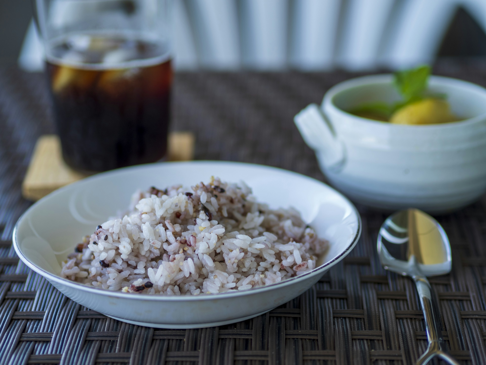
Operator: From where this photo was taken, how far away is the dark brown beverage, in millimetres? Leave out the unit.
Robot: 456
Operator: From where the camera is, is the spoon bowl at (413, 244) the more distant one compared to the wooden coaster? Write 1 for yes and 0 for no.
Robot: 0
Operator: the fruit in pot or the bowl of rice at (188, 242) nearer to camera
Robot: bowl of rice
